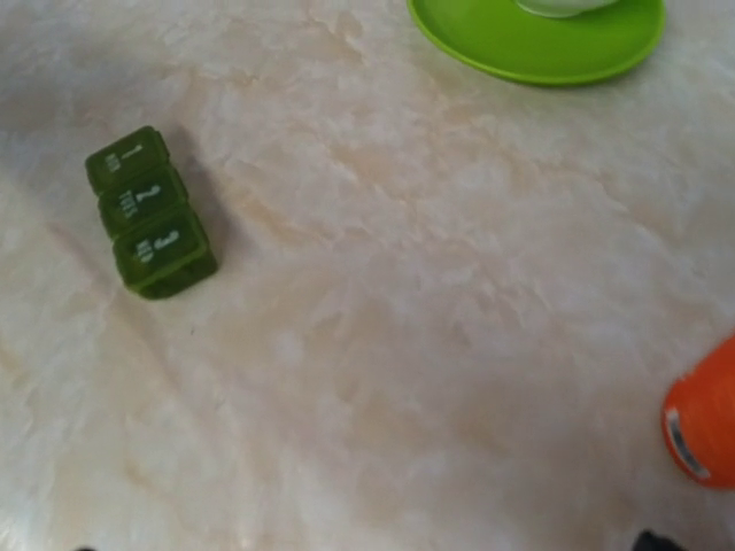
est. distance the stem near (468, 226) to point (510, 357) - no stem in view
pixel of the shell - no shell in this image
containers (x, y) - (151, 214)
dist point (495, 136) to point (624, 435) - 0.157 meters
